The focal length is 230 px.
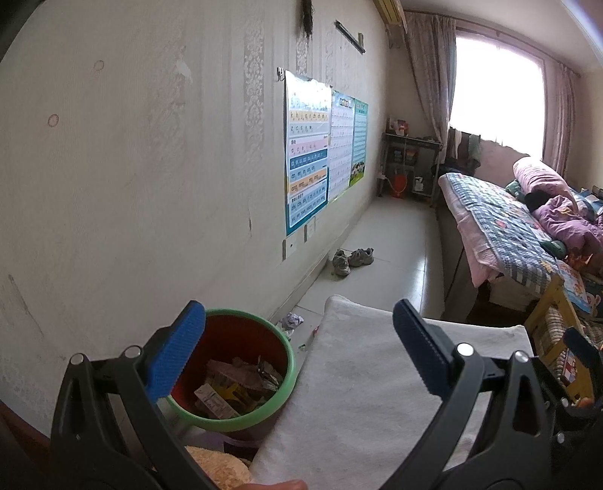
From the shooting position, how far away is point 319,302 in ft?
3.632

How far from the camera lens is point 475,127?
1.959 metres

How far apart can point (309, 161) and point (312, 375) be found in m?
0.769

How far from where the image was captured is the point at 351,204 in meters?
1.611

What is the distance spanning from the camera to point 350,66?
3.397ft

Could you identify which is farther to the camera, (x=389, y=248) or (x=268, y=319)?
(x=389, y=248)

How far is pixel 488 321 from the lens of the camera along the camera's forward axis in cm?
58.4

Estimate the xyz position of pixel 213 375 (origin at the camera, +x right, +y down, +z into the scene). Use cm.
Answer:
(-18.8, 29.5, 41.2)

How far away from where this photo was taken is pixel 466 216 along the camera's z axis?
0.978 m

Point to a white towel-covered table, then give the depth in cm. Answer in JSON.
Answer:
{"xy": [362, 385], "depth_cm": 32.0}

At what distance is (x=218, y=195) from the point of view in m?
0.517

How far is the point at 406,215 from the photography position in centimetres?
205.3

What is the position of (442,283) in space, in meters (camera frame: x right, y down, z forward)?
(0.847, 0.269, 1.181)

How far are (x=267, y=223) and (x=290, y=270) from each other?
12.16 inches

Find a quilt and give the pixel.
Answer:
(505,226)

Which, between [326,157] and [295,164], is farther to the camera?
[326,157]

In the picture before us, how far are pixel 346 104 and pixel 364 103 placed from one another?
16.48 inches

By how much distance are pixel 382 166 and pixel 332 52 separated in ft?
5.840

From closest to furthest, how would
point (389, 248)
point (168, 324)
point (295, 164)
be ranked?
1. point (168, 324)
2. point (295, 164)
3. point (389, 248)
